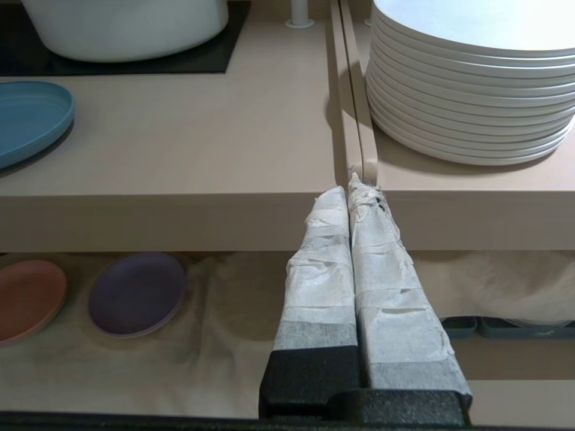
**Question:** Give the depth of pixel (x=477, y=258) relative to the camera. Use centimetres. Answer in JSON.
**Answer:** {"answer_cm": 60.2}

**Question:** I want to know how far pixel (x=173, y=215) is from the camera. Use centimetres. Answer in JSON.
**Answer:** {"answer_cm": 39.8}

**Question:** Estimate, in the real 3D scene, the distance from pixel (x=121, y=87) to pixel (x=336, y=103). Use centimetres. Answer in JSON.
**Answer:** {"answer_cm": 29.7}

**Question:** Is it the case that pixel (x=121, y=87) lies farther from the camera than pixel (x=60, y=360)? Answer in JSON.
**Answer:** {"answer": false}

**Question:** Is pixel (x=336, y=103) more than 20 cm from where the picture was taken? Answer in JSON.
**Answer:** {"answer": true}

**Question:** How much distance lies between pixel (x=333, y=158) and pixel (x=444, y=48), point to point in centimetres? Answer in JSON.
**Answer:** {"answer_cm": 14.7}

